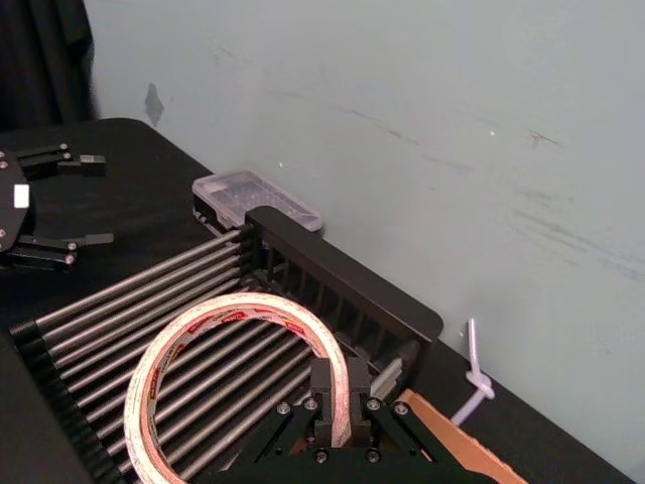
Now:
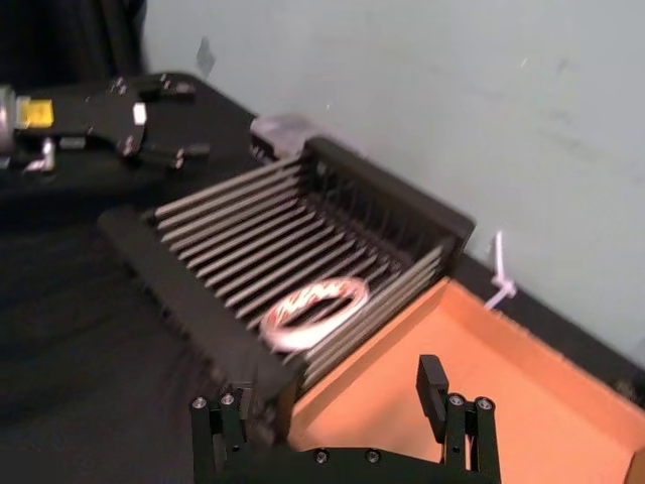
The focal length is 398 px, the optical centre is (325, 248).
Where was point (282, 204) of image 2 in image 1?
[220, 285]
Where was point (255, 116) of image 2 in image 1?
[205, 171]
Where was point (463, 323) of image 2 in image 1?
hidden
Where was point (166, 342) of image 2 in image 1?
out of view
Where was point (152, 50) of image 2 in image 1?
[101, 95]
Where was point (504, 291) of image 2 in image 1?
[481, 393]
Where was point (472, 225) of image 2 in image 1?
[438, 327]
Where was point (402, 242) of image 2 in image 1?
[360, 333]
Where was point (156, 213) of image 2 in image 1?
[40, 321]
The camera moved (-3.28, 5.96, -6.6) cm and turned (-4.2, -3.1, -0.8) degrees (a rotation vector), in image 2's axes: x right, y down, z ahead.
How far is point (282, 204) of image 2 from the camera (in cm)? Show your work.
Match in image 1: (220, 285)
Lens distortion: small
Without the rotation = (220, 285) rotated by (4.2, 3.1, 0.8) degrees = (243, 254)
Shift in y = 254 − 204 = 50 px
Pixels from centre = 254 − 248 = 6 px
Depth = (focal length × move down − pixels from centre × move ahead) ÷ shift = (398 × 5.96 − 6 × (-6.6)) ÷ 50 = (2372.08 − (-39.6)) ÷ 50 = 2411.68 ÷ 50 = 48.2 cm
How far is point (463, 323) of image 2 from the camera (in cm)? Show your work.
Match in image 1: hidden, so can't triangulate
Depth by eye ≈ 38.5 cm
